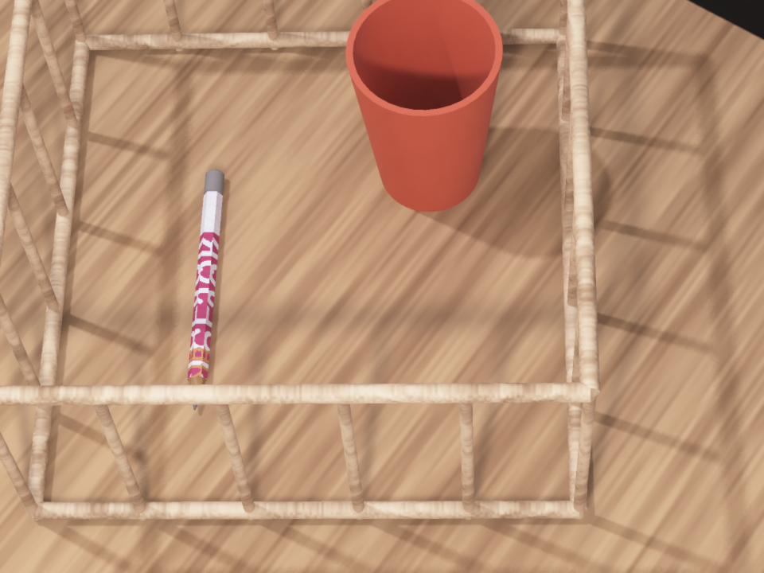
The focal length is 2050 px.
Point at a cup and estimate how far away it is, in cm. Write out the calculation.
Pixel: (426, 76)
Edge pixels: (359, 105), (493, 105)
Apparent span = 493 - 359 = 134 px
True span ≈ 5.7 cm
Depth = focal length · true span / apparent span = 2050 · 5.7 / 134 = 87.2 cm
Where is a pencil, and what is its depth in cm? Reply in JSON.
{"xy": [205, 278], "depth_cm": 92.2}
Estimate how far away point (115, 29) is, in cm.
100.1
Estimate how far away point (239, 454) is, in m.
0.816
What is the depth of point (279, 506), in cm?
86.7
